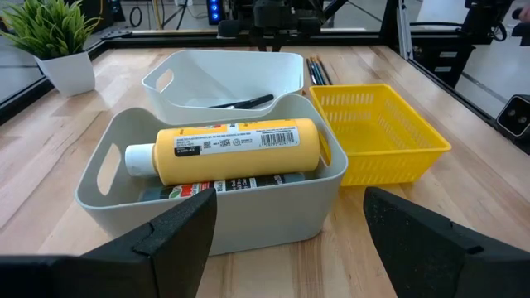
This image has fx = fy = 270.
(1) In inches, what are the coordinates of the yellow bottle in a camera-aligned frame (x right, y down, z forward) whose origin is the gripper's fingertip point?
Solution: (-1.1, -0.8, 4.5)
